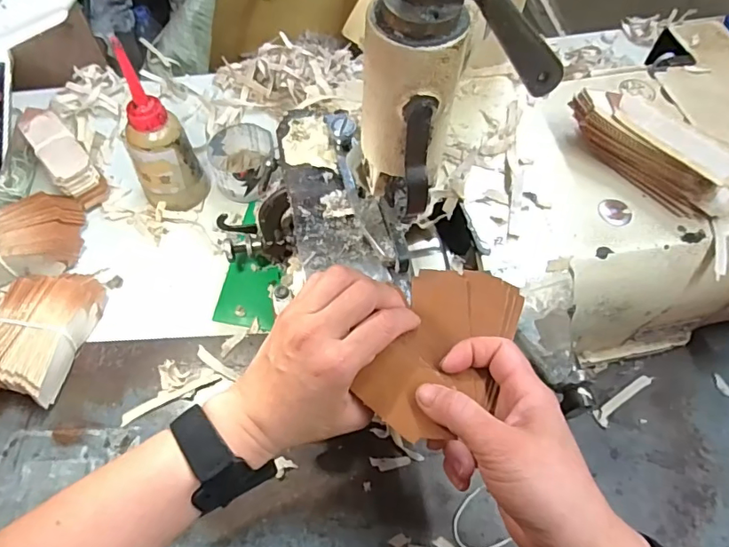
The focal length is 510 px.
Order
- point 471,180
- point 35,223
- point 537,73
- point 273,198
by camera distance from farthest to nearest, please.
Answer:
point 35,223, point 273,198, point 471,180, point 537,73

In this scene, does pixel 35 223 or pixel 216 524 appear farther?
pixel 35 223

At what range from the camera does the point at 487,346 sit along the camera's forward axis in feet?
1.044

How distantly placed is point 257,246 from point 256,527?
244 mm

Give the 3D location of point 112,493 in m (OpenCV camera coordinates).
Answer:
(-0.136, 0.119, 0.271)

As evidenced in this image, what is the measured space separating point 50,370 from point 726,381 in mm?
590

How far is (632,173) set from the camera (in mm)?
401

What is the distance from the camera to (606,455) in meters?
0.438

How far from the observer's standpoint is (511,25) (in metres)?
0.252

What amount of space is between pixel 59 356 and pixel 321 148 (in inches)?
11.23

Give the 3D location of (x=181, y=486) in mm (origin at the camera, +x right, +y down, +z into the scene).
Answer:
(-102, 119, 282)

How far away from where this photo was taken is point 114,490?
0.272m

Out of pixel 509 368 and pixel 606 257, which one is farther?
pixel 606 257

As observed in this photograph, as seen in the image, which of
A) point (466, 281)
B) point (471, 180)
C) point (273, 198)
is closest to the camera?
point (466, 281)

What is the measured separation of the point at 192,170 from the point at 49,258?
164 millimetres

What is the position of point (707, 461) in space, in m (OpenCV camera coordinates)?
(0.287, 0.157, 0.435)

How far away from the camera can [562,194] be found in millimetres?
398

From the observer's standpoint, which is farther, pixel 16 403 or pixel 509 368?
pixel 16 403

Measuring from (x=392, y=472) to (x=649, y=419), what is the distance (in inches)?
9.05

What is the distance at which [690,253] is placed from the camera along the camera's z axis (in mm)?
382

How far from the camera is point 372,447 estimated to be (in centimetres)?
43.6

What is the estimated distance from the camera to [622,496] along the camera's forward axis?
1.383ft

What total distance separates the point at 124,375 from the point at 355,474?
0.224m
